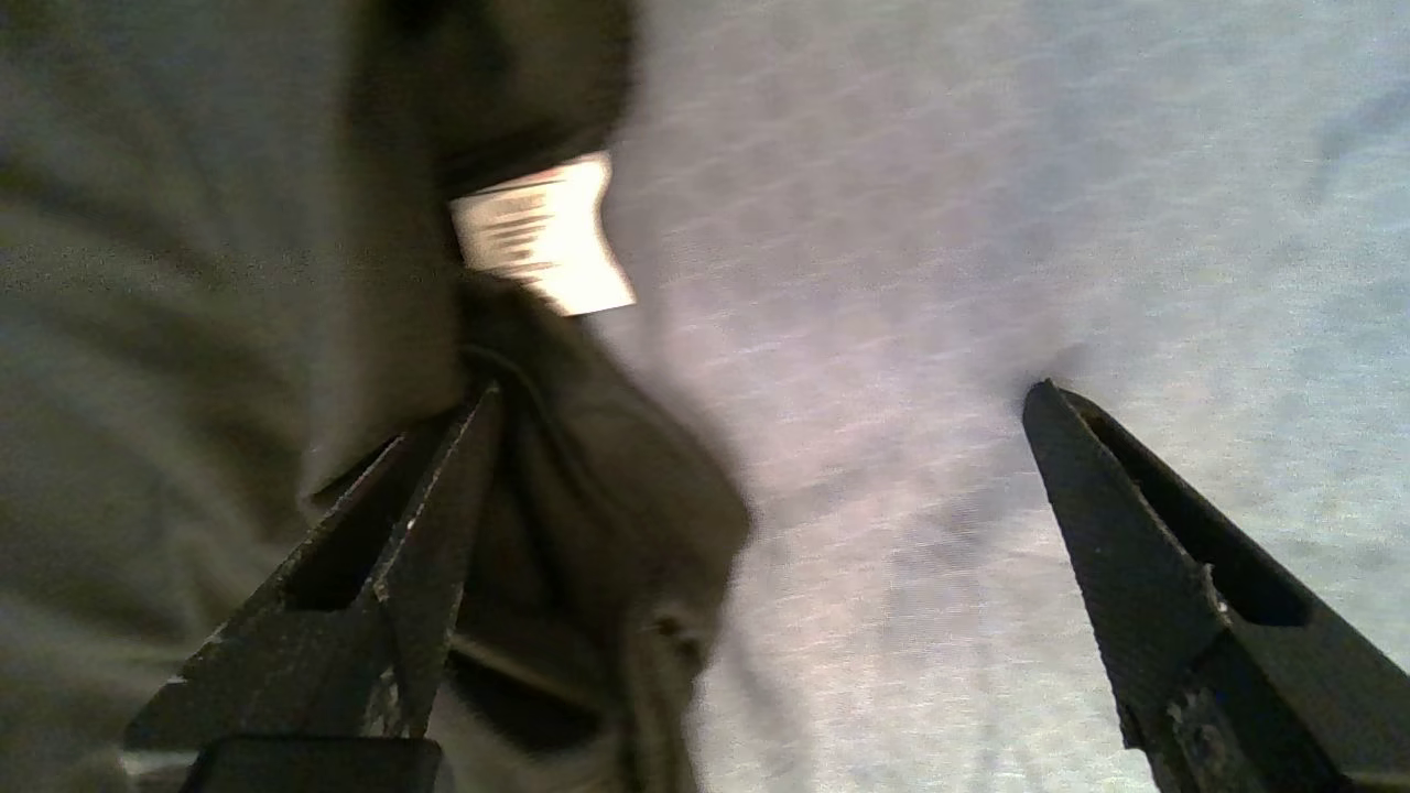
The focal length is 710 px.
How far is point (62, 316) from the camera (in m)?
0.113
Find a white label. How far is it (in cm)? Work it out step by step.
Position in the image: (546, 230)
Edge pixels: (465, 258), (603, 230)
Apparent size = sqrt((603 - 465)^2 + (258 - 230)^2) = 141 px
Real size: about 2.4 cm
Depth = focal length * real size / apparent size = 710 * 2.4 / 141 = 12.1 cm
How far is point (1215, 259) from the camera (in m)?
0.122
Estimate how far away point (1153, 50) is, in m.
0.109
